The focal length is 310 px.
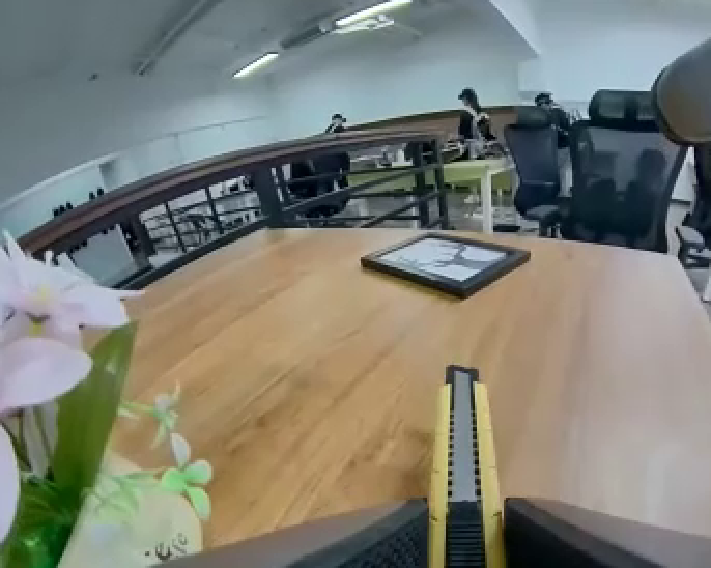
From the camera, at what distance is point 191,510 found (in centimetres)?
16.4

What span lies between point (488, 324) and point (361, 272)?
0.767ft

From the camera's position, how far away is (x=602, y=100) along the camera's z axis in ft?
3.461

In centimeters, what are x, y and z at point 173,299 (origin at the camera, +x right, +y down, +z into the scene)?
(-33.9, 1.7, 59.2)

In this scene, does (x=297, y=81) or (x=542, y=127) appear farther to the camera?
(x=297, y=81)

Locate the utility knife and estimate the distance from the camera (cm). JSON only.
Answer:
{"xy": [463, 448], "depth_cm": 10.3}

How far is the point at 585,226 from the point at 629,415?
1.411 meters

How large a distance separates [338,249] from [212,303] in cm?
23.7

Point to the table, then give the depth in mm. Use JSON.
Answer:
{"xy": [629, 367], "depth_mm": 178}

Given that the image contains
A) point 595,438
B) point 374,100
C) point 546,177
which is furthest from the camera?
point 374,100

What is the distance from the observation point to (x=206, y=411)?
269 mm

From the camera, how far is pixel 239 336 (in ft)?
1.250

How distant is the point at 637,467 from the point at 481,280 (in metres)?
0.268

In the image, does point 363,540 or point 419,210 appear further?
point 419,210

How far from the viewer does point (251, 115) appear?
248.43 inches

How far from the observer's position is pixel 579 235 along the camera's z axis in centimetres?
123.8

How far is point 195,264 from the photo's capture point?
2.663ft

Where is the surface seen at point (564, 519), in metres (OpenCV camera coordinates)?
(0.051, 0.061, 0.054)

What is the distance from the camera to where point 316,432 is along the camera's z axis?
0.214m
